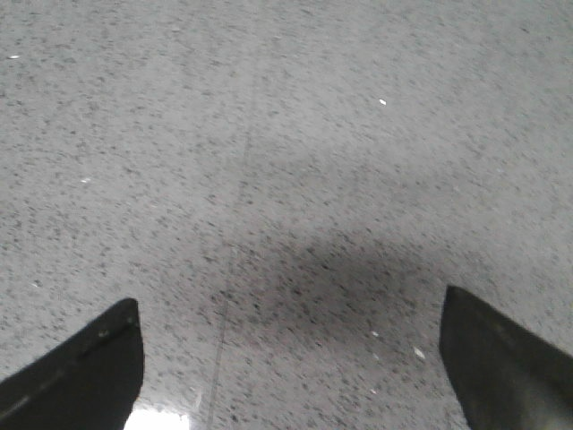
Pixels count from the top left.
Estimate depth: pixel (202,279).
26.9 centimetres
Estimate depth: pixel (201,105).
29.5 centimetres
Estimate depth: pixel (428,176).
30.8 centimetres
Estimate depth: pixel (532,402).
7.6 centimetres
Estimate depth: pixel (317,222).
28.8 centimetres
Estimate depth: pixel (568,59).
35.0 centimetres
